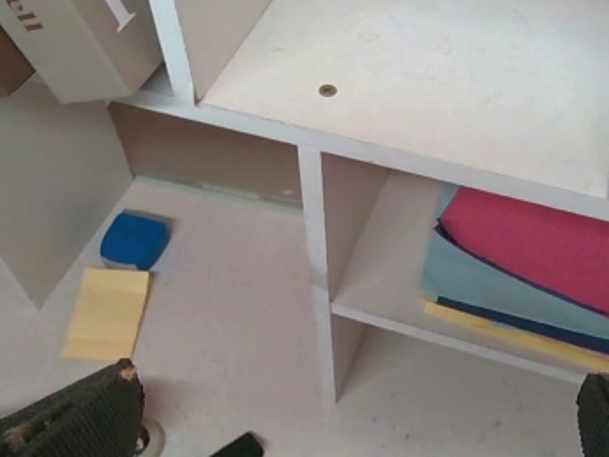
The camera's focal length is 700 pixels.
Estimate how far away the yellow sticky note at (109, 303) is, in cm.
55.2
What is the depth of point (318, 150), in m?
0.298
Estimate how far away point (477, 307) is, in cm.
37.7
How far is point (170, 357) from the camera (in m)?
0.513
